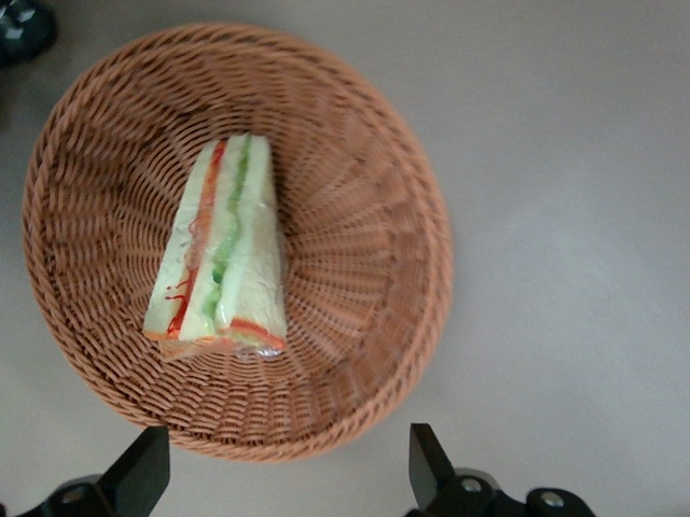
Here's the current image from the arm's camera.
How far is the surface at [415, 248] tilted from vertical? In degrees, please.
About 33°
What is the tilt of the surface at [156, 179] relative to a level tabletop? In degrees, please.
About 3°
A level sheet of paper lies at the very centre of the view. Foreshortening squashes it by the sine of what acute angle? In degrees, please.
About 75°
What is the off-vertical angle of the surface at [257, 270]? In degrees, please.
About 20°
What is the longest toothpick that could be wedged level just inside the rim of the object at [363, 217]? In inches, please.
About 10.7 inches
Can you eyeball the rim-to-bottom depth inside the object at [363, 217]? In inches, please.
About 1.8 inches
